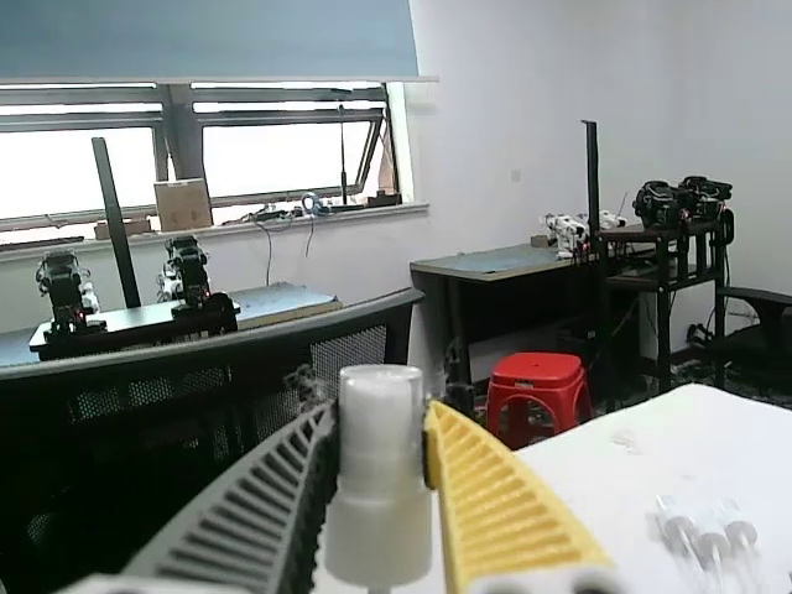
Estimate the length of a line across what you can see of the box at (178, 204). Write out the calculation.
True span ≈ 15.8 cm
Opposite edges: (157, 208), (208, 201)
Apparent span = √((208 - 157)² + (208 - 201)²) = 51 px
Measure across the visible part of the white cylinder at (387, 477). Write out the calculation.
True span ≈ 1.8 cm
Opposite edges: (338, 477), (422, 477)
Apparent span = 422 - 338 = 84 px
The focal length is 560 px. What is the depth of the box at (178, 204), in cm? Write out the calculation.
Distance = focal length · true span / apparent span = 560 · 15.8 / 51 = 173.5 cm
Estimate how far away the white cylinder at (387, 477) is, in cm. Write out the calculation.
Distance = focal length · true span / apparent span = 560 · 1.8 / 84 = 12.0 cm
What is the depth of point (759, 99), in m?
2.185
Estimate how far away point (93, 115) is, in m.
1.757
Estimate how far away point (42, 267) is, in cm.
101.5
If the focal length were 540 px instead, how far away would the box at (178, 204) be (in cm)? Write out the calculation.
Distance = focal length · true span / apparent span = 540 · 15.8 / 51 = 167.3 cm
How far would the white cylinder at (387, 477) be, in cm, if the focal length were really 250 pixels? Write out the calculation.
Distance = focal length · true span / apparent span = 250 · 1.8 / 84 = 5.4 cm
